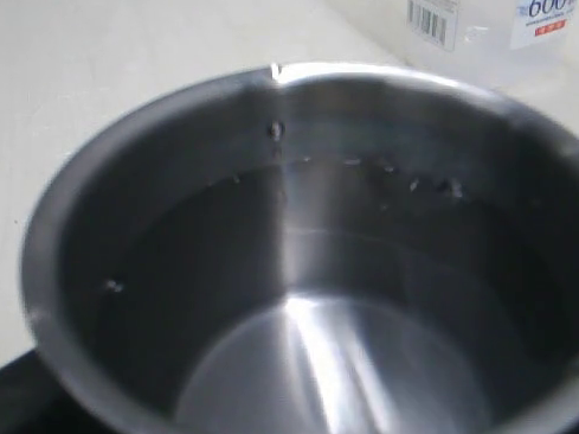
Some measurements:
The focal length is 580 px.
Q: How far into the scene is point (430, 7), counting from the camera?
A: 9.4 in
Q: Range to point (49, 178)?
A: 8.3 in
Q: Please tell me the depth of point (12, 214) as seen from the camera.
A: 7.8 in
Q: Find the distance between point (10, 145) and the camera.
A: 9.0 in
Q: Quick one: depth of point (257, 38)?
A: 11.8 in
